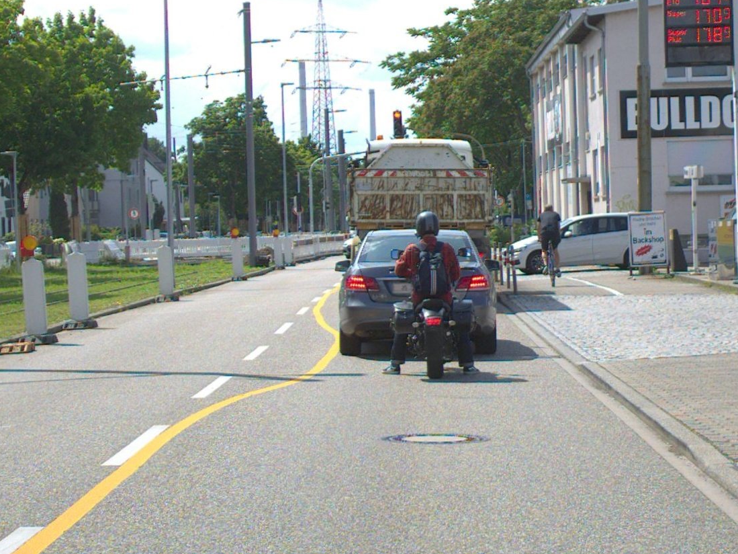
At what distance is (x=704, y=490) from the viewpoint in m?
13.0

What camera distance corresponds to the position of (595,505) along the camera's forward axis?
1240cm

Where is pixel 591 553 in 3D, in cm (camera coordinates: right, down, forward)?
(102, 126, 1056)

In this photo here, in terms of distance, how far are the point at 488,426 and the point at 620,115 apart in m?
54.1

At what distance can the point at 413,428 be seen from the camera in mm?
17087

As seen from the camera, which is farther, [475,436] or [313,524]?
[475,436]

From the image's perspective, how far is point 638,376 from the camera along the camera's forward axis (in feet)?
71.2

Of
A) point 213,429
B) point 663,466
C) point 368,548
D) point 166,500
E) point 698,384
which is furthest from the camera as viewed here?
point 698,384

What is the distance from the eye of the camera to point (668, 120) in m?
54.6

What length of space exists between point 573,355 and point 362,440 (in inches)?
433

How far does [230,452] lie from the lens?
15.3 metres

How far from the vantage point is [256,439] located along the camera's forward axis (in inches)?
643

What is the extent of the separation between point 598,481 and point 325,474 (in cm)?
166

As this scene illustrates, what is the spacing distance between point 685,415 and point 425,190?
73.5 ft

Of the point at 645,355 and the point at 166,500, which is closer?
the point at 166,500

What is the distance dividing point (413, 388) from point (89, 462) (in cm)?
711

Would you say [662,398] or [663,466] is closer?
[663,466]

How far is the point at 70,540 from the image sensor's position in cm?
1102

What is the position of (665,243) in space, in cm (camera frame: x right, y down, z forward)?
(675, -77, 5233)

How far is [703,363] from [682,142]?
147ft

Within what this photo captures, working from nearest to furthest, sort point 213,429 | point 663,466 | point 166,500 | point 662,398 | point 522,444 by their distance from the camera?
1. point 166,500
2. point 663,466
3. point 522,444
4. point 213,429
5. point 662,398

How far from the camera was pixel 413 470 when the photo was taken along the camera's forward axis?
1411cm

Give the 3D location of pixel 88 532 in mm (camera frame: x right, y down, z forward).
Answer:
(-1366, 1238, 11272)
